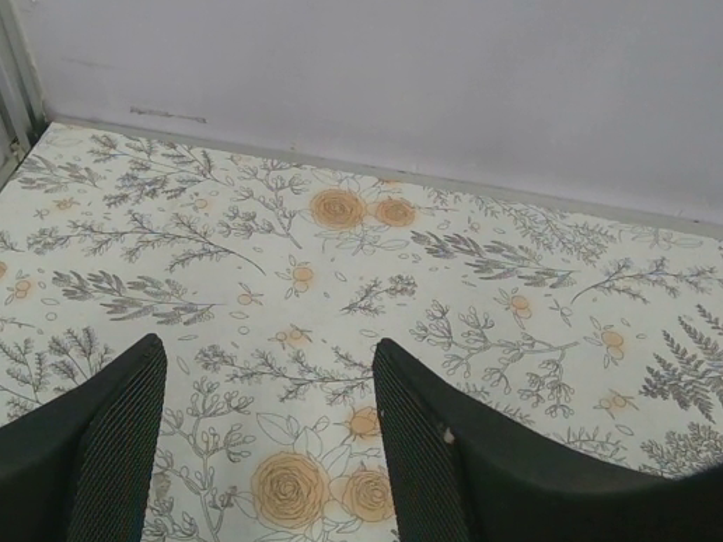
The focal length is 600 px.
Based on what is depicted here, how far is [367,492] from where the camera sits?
0.305m

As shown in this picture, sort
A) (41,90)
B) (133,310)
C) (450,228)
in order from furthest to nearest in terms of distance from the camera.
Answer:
1. (41,90)
2. (450,228)
3. (133,310)

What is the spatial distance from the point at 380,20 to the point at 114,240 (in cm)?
22.5

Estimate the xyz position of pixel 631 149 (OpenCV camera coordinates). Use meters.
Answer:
(0.185, -0.085, 0.446)

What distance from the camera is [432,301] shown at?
38.9 centimetres

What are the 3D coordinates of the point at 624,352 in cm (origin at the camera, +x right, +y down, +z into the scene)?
(15.6, 4.9, 38.5)

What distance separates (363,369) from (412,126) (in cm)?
19.4

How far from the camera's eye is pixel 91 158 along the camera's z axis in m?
0.430

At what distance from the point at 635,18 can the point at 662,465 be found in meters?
0.254

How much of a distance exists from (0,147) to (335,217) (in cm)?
27.5

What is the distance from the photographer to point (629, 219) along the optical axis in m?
0.462

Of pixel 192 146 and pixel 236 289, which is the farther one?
pixel 192 146

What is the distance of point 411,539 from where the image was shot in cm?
11.3

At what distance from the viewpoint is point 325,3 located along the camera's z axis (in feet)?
1.262

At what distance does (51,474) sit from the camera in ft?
0.230

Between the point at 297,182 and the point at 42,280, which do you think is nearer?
the point at 42,280

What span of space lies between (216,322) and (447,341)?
0.139 meters

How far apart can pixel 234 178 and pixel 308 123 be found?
0.073m

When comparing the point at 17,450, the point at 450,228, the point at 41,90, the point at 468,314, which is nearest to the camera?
the point at 17,450

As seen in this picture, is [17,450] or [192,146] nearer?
[17,450]

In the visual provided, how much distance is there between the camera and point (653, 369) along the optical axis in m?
0.381

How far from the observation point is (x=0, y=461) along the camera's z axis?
0.231ft

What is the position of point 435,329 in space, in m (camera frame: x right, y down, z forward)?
(0.043, 0.036, 0.375)
